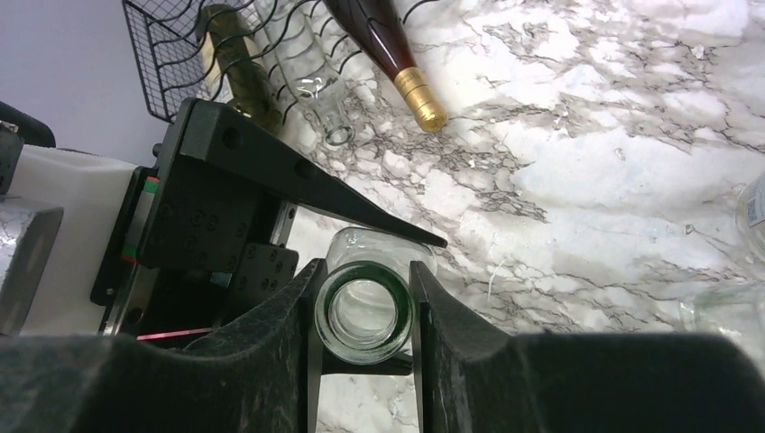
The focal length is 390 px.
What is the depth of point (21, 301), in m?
0.109
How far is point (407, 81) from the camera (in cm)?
38.4
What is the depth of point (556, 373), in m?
0.034
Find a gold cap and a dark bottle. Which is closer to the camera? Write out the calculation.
Gold cap: pixel (410, 83), depth ≈ 38.2 cm
Dark bottle: pixel (248, 94), depth ≈ 45.5 cm
Compare the depths: 38.2 < 45.5
Closer: gold cap
